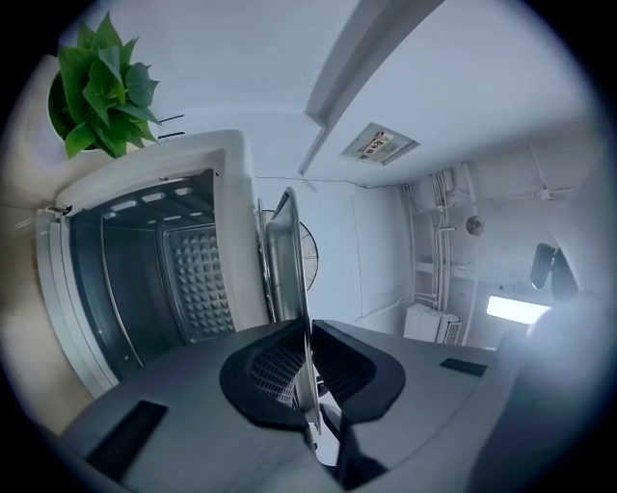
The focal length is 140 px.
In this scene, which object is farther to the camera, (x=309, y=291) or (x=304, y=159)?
(x=309, y=291)

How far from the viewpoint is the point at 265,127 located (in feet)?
2.543

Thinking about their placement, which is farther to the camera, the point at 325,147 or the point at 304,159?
the point at 304,159

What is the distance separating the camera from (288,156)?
1140 millimetres

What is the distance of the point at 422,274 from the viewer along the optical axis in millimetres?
1851

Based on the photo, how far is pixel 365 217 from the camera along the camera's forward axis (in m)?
1.775

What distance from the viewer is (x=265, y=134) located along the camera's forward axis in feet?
2.752

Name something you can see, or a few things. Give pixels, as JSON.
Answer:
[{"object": "wire rack", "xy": [286, 265]}]

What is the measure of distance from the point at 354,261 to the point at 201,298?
1637mm

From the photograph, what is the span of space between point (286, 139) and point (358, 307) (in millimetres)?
1945

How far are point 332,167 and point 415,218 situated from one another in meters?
1.498

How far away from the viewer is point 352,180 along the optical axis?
65.42 inches

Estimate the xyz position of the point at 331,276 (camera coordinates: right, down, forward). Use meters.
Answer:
(0.249, 0.365, 1.625)

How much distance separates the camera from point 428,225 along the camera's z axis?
167.9 cm

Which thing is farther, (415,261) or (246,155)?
(415,261)

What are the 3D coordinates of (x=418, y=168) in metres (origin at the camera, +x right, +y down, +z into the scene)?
(1.235, -0.870, 1.300)

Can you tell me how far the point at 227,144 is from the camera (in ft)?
0.276

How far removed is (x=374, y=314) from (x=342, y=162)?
6.292 feet
